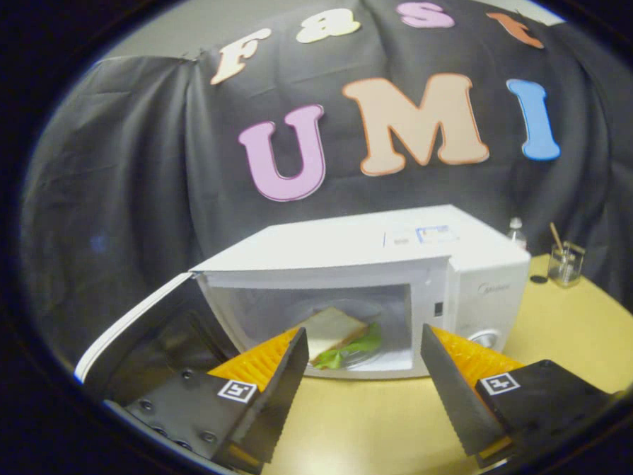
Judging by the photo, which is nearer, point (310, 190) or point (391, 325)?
point (391, 325)

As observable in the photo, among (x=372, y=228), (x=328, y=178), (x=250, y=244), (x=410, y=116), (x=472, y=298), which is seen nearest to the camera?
(x=472, y=298)

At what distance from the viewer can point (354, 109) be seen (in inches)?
19.15

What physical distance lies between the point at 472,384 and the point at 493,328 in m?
0.163

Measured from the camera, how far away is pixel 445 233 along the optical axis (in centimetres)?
24.6

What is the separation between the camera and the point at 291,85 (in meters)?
0.509

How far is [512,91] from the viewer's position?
297mm

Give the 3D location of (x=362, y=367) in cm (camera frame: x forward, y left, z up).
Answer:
(28.8, -6.0, -22.8)

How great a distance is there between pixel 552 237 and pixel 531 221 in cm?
12.8

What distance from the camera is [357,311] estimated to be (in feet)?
1.391

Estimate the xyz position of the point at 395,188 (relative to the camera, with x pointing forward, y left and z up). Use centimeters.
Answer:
(53.3, -19.7, 14.2)

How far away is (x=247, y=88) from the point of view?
547mm

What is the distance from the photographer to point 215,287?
0.959 feet

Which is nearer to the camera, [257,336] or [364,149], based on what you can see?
[257,336]

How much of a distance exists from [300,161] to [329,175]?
0.096 meters

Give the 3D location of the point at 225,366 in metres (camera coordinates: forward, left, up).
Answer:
(0.093, 0.052, -0.075)

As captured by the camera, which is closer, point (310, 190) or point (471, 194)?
point (471, 194)

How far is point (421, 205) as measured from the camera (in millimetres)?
527

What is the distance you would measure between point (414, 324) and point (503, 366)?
0.176 metres

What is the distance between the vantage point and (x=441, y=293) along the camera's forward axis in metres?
0.202

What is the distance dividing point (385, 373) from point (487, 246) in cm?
25.6

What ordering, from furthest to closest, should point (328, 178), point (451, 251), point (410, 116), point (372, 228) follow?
point (328, 178) > point (410, 116) > point (372, 228) > point (451, 251)

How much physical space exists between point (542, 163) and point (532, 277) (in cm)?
37.7
